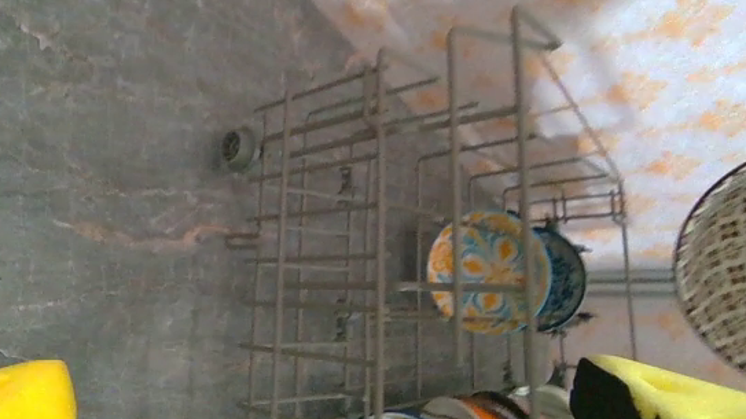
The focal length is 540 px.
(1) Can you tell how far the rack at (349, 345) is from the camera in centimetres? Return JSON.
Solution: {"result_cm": 50.9}
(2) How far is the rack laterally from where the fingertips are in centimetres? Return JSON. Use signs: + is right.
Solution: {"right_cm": 2.8}
